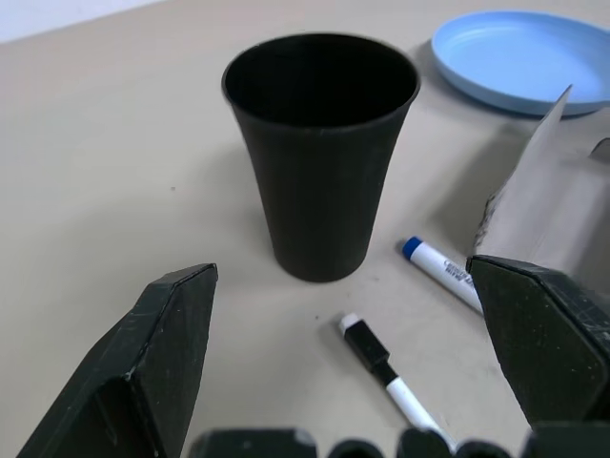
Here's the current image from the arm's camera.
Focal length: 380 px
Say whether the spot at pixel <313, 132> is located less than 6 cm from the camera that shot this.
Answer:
No.
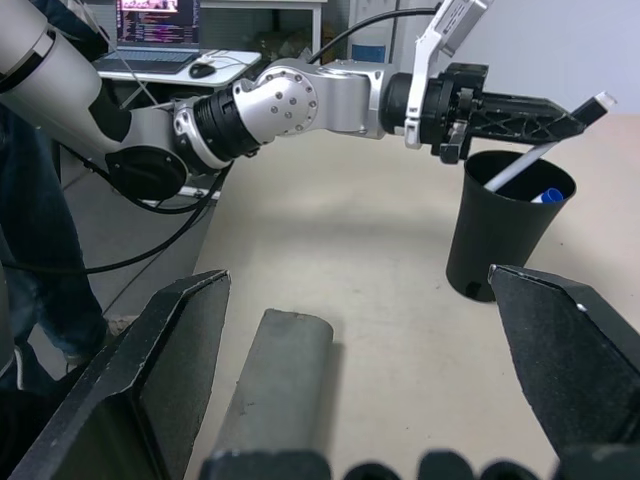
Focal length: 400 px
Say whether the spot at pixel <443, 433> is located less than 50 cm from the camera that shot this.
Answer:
Yes.
